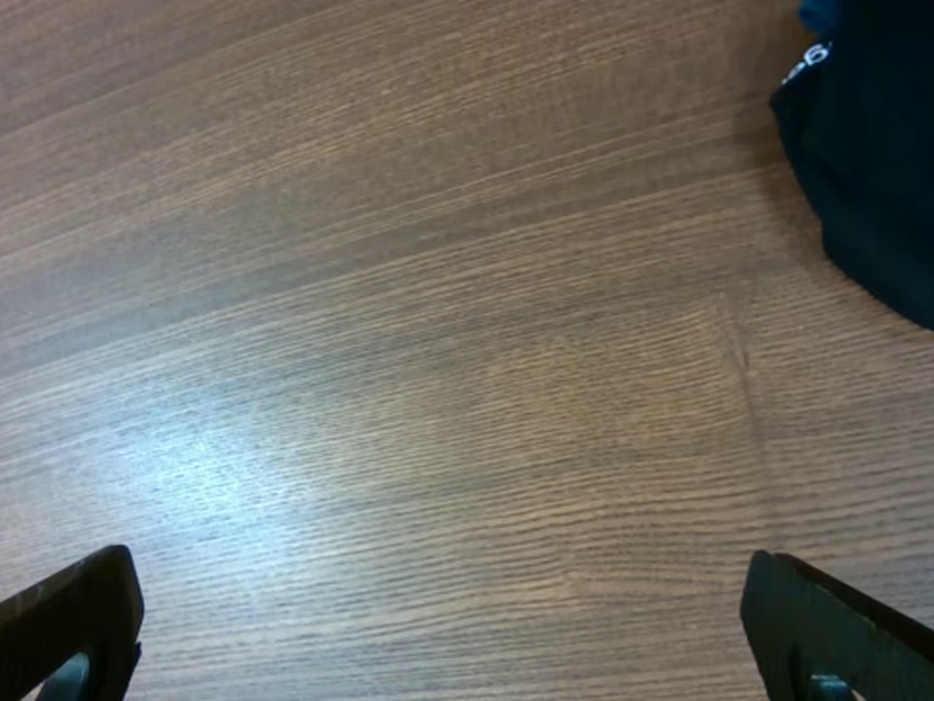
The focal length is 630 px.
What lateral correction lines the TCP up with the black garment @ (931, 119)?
Right 6.0 inches

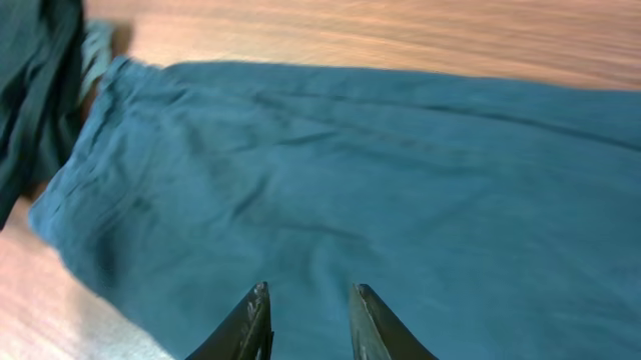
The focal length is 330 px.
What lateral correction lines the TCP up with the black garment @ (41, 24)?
Left 11.3 inches

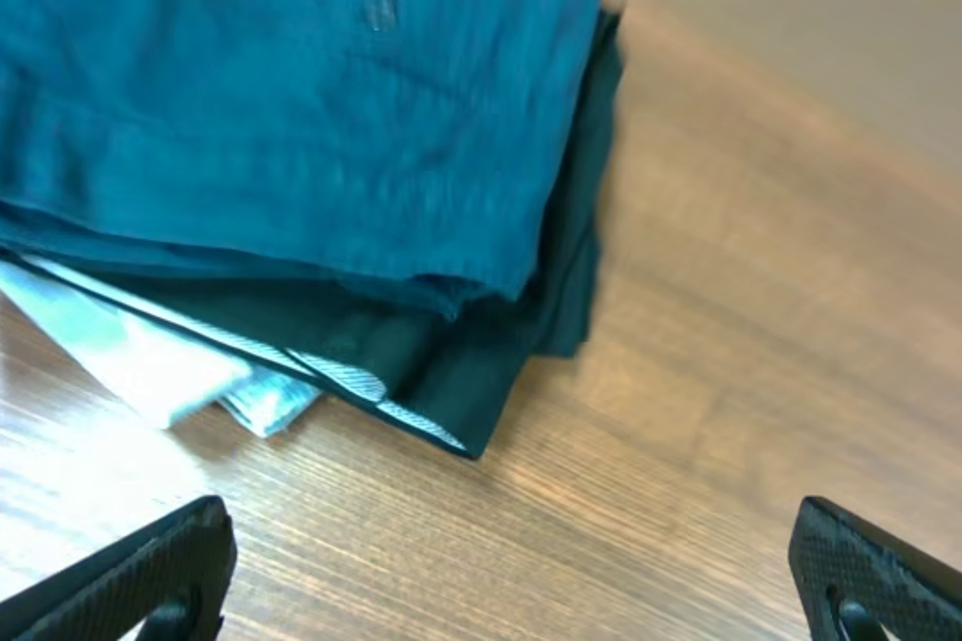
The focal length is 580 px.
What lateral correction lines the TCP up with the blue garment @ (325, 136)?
Left 2.7 inches

